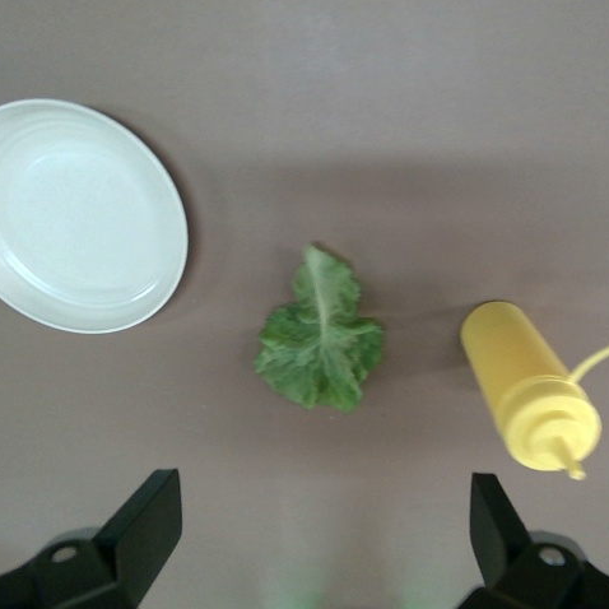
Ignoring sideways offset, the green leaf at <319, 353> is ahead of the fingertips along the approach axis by 301 mm.
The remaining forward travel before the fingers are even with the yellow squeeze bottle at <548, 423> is 146 mm.
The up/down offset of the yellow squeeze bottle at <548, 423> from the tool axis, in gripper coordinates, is 33 mm down.
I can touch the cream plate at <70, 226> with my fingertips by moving 245 mm to the left, 98 mm up and 283 mm forward.
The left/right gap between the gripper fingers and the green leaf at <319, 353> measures 28 mm to the left.
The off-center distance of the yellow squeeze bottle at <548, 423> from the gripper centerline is 130 mm to the right.
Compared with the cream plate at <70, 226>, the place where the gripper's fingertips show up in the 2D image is lower.
